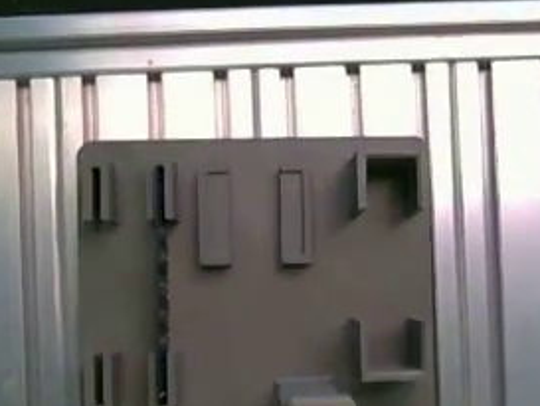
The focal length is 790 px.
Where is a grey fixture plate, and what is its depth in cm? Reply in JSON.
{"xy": [234, 335], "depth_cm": 45.6}
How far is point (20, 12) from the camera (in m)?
1.283
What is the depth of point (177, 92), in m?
0.467
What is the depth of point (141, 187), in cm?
45.7
